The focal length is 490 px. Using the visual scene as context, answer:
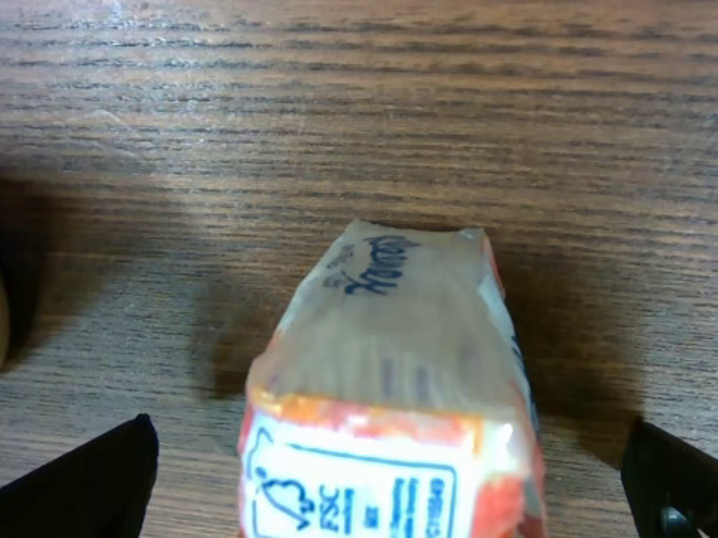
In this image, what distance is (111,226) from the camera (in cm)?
9.8

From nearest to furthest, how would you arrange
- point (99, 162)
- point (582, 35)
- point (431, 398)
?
point (431, 398)
point (582, 35)
point (99, 162)

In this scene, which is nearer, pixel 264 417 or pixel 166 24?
pixel 264 417

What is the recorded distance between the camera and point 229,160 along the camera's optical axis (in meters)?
0.09

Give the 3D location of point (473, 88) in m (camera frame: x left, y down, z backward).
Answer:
(-0.018, -0.029, -0.076)

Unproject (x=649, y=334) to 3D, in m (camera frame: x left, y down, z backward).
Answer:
(-0.053, 0.012, -0.084)

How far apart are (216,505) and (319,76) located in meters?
0.10

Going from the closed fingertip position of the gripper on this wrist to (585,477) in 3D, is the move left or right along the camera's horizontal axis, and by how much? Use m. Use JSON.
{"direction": "right", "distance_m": 0.041}

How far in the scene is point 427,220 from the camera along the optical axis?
0.09 metres

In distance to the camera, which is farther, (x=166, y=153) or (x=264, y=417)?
(x=166, y=153)

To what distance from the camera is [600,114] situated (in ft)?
0.24

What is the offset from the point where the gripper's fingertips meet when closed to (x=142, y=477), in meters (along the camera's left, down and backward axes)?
(0.046, 0.004, 0.002)

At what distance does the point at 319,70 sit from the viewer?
0.08 meters

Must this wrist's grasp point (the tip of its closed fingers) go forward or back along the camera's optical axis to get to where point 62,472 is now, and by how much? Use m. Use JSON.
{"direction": "back", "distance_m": 0.022}

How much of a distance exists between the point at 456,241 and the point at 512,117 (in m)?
0.02

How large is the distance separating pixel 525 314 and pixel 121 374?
0.287ft

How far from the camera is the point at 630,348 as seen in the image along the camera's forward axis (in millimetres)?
86

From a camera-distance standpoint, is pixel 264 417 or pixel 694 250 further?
pixel 694 250

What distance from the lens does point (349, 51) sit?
0.255ft

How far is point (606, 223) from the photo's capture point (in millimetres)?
79

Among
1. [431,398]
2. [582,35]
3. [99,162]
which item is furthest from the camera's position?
[99,162]

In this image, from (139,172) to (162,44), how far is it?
2.3 cm

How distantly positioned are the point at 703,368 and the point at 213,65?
0.10m

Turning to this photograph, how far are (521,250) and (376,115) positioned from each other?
0.03 meters

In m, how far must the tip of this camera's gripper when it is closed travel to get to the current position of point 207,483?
0.05

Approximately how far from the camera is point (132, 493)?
0.293ft

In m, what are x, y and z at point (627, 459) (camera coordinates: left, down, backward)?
(-0.053, 0.037, -0.091)
